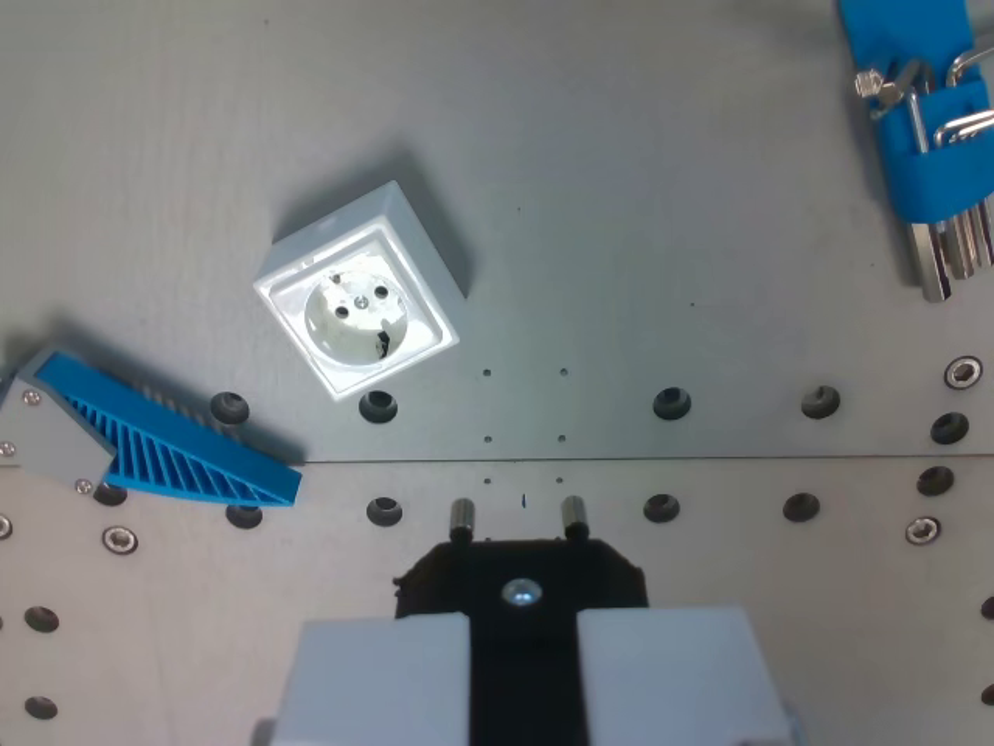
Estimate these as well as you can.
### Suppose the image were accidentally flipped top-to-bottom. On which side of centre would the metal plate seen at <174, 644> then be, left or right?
left

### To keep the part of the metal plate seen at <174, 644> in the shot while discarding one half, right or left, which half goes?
right

